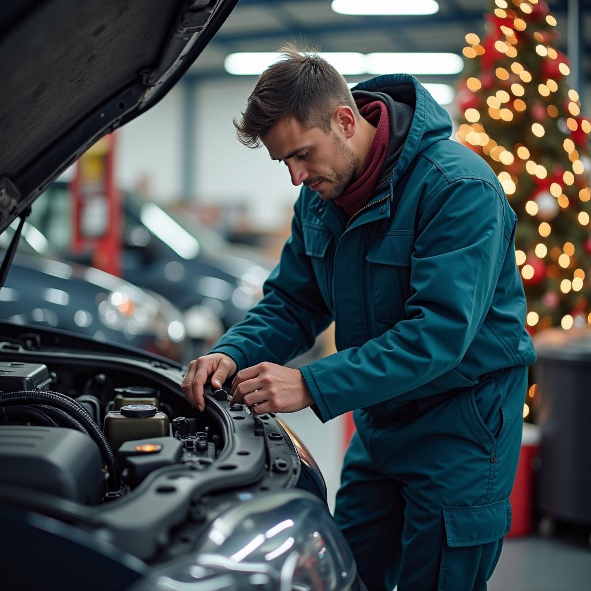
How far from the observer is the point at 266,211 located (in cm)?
1386

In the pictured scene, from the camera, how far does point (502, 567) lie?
273cm

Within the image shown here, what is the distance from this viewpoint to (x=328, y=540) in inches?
39.5

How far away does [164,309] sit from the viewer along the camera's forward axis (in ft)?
15.3

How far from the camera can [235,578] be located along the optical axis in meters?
0.82

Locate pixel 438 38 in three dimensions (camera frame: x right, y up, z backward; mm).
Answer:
(2189, 3939, -10758)

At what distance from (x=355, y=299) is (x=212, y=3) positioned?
69 cm

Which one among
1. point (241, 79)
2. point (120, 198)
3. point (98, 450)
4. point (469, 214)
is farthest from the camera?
point (241, 79)

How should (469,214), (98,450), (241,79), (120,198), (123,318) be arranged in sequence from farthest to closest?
1. (241,79)
2. (120,198)
3. (123,318)
4. (469,214)
5. (98,450)

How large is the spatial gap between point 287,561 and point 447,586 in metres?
0.74

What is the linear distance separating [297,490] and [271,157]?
0.77 metres

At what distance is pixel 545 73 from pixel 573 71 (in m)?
2.57

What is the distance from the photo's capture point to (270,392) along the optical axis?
134cm

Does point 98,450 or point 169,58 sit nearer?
point 98,450

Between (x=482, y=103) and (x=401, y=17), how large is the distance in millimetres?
6403

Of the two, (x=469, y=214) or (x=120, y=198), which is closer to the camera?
(x=469, y=214)

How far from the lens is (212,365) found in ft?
5.20

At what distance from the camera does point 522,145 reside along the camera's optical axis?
3.82 m

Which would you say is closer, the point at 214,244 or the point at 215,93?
the point at 214,244

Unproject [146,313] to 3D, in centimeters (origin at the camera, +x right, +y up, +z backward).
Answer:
(-92, -11, -433)

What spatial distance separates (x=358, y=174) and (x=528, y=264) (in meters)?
2.36

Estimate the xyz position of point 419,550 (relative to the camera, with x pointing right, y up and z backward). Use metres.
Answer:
(0.27, -0.56, -1.55)

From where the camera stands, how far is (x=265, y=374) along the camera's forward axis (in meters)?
1.35
